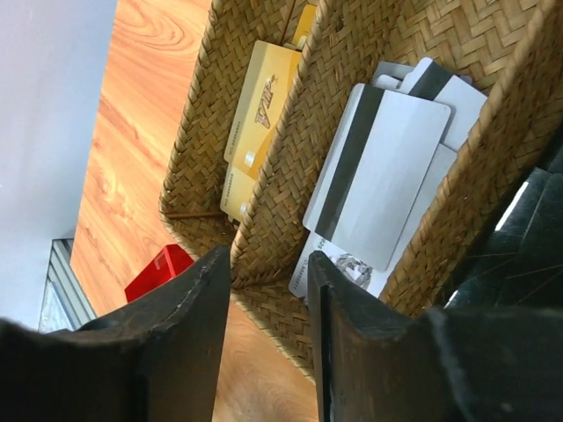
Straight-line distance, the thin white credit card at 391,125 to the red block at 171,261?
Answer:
8.1 in
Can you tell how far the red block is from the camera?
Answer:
12.0 in
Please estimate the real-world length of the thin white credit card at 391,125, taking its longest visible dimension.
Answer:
3.3 in
